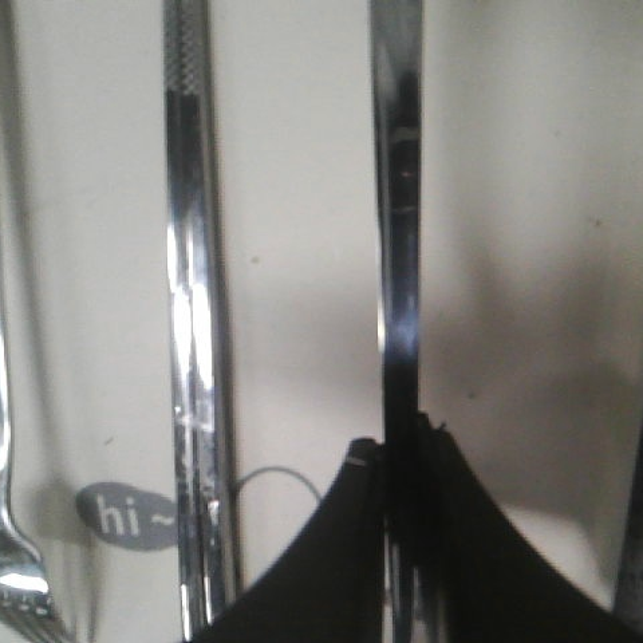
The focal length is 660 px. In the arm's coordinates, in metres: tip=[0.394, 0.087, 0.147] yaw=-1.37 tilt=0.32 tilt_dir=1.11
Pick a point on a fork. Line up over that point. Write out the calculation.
Fork: at (8, 576)
Going straight down, the gripper lands at: (437, 436)
Offset right in the image ~ -0.103 m
Offset up in the image ~ -0.037 m
Image right, in the arm's axes = (cos(yaw), sin(yaw)) = (cos(-1.37), sin(-1.37)) = (0.199, -0.980)
Image up, in the arm's axes = (-sin(yaw), cos(yaw)) = (0.980, 0.199)
Move = offset right * image right + offset up * image up = -0.103 * (0.199, -0.980) + (-0.037) * (0.980, 0.199) = (-0.057, 0.094) m
New position = tip + move = (0.394, 0.087) + (-0.057, 0.094) = (0.337, 0.181) m
Length of the move = sqrt((-0.057)**2 + 0.094**2) = 0.110 m
Lined up before the move (within 0.02 m)? 0.110 >= 0.02, so no
